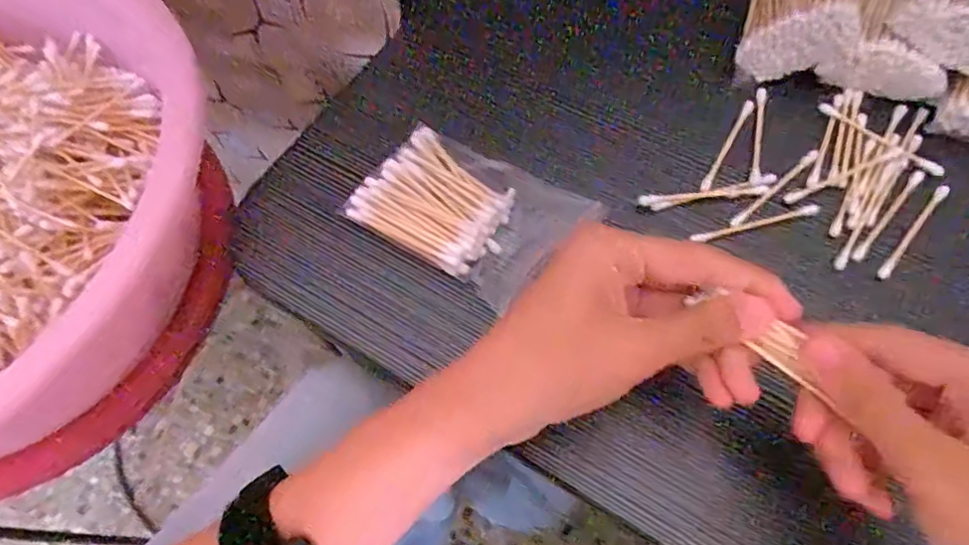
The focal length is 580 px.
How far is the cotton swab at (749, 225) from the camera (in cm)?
30.0
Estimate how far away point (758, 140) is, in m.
0.322
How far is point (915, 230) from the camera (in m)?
0.291
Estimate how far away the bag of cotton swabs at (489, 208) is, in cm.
30.6
